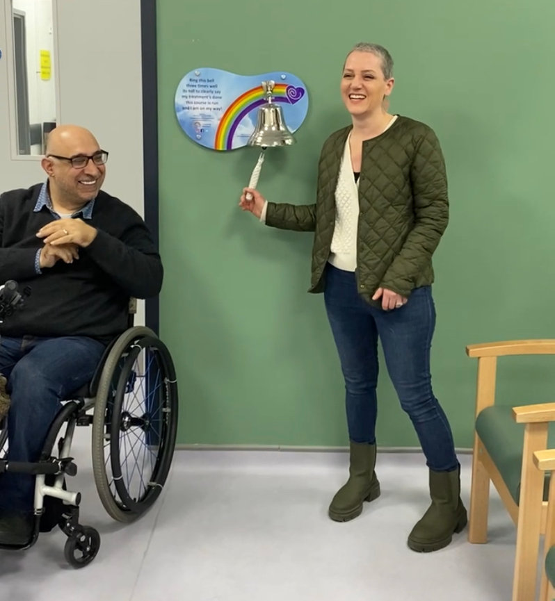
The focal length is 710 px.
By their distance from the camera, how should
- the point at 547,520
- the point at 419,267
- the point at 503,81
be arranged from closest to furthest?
the point at 547,520 → the point at 419,267 → the point at 503,81

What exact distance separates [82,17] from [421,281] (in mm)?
1390

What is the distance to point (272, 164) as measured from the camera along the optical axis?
229 centimetres

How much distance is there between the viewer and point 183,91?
2.24 metres

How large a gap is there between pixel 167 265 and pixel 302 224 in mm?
511

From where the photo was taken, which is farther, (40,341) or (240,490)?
(240,490)

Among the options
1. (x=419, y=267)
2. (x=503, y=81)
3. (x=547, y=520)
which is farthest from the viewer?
(x=503, y=81)

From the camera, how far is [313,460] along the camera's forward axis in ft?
8.18

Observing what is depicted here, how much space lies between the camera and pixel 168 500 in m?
2.27

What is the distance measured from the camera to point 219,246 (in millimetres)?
2354

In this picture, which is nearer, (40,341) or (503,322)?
(40,341)

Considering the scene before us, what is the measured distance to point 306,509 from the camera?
2.23 m

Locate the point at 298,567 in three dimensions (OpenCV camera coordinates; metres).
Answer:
(0.06, 0.73, 1.92)

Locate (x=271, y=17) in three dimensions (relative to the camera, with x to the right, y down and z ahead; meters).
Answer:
(-0.02, -0.88, 2.20)

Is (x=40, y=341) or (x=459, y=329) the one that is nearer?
(x=40, y=341)

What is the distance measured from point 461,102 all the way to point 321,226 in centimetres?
65

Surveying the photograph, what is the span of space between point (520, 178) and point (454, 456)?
0.91 meters

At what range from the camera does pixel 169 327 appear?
2414mm

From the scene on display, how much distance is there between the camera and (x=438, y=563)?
1.94 meters

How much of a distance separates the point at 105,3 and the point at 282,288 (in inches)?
42.8

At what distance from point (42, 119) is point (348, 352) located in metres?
1.39

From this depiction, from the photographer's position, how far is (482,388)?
1.96m

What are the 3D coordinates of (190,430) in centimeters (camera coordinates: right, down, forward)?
(-31, 46, 250)
